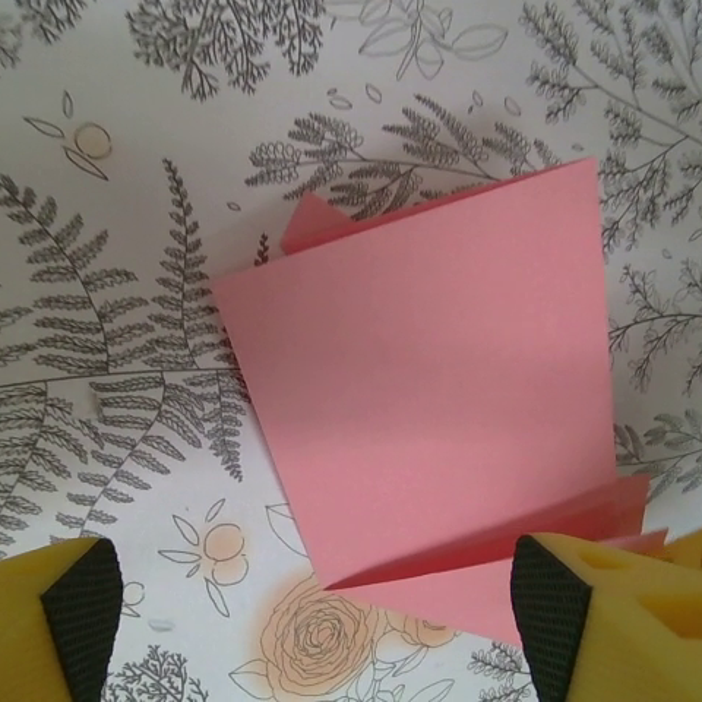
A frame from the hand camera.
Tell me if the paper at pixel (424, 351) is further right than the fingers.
Yes
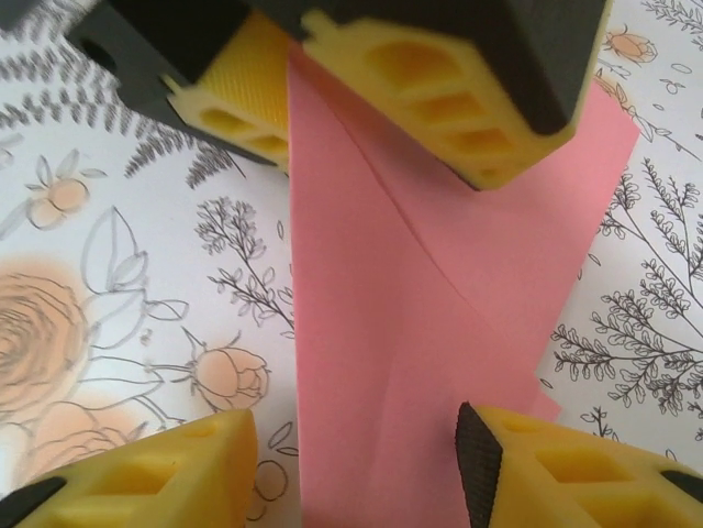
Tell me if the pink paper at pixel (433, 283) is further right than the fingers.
Yes
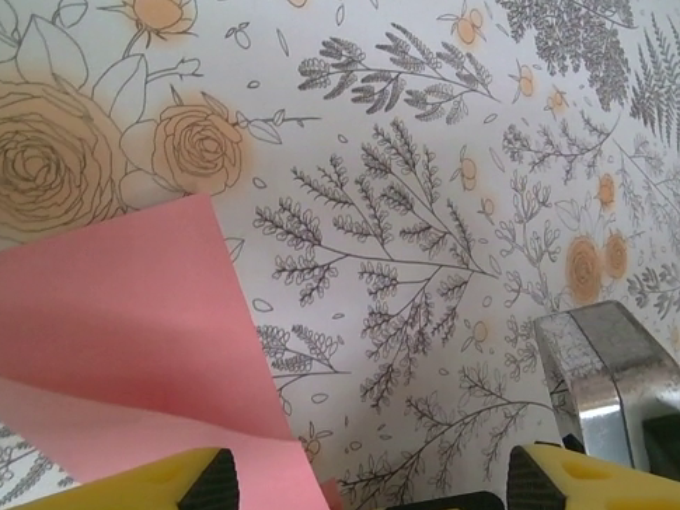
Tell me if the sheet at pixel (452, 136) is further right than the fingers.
Yes
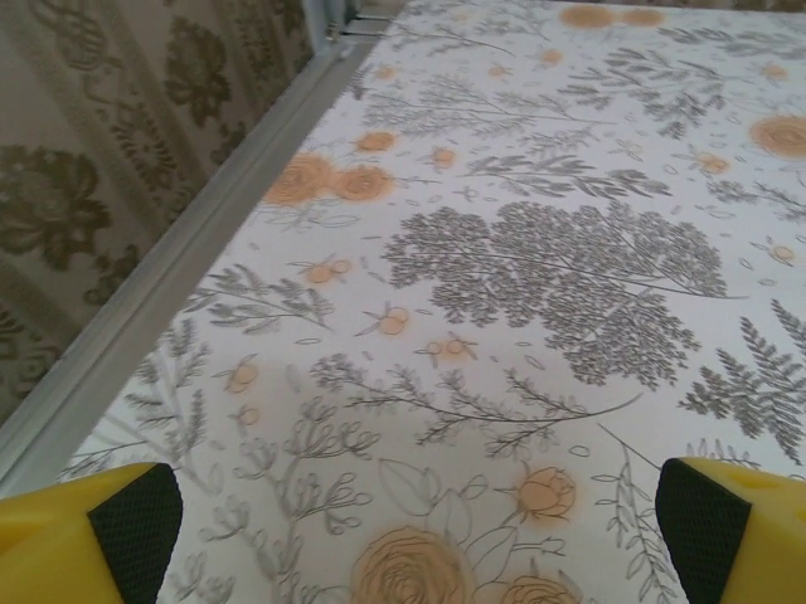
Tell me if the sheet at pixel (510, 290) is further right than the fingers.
Yes
